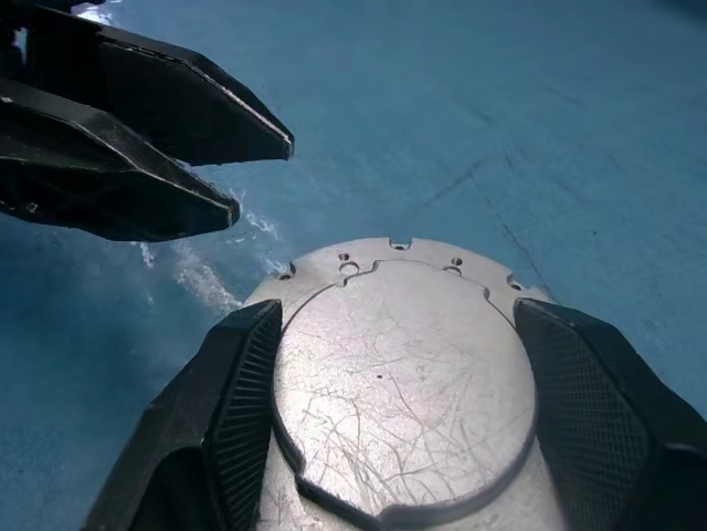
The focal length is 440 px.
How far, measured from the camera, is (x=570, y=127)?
21.5 centimetres

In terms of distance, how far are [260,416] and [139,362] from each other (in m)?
0.069

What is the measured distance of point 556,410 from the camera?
0.082m

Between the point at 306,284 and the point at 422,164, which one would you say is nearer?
the point at 306,284

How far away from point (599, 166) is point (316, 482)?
0.191m

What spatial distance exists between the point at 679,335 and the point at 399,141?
141mm

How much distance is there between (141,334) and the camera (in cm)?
13.8

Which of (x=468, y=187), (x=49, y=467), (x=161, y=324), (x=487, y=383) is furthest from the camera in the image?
(x=468, y=187)

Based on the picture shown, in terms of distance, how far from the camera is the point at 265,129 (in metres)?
0.118

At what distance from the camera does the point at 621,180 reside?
0.193 m

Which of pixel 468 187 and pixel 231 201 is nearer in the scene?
pixel 231 201

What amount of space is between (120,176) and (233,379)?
0.153 ft

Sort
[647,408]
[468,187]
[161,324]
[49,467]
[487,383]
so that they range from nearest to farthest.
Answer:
[647,408], [487,383], [49,467], [161,324], [468,187]

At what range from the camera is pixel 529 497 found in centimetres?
7.9

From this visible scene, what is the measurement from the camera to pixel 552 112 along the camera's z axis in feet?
0.735

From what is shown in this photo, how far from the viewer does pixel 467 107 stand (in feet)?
0.776

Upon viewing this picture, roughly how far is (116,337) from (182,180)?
7.3cm

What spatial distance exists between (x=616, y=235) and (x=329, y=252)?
12.2cm

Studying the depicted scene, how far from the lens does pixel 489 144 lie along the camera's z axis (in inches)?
8.37

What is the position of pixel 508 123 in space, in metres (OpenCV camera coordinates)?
(0.082, -0.074, 0.222)

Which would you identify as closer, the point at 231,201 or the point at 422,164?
the point at 231,201

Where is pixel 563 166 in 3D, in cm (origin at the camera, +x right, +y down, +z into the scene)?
(9.8, -4.6, 19.6)

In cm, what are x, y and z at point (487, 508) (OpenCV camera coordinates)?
(2.5, 4.3, 7.7)
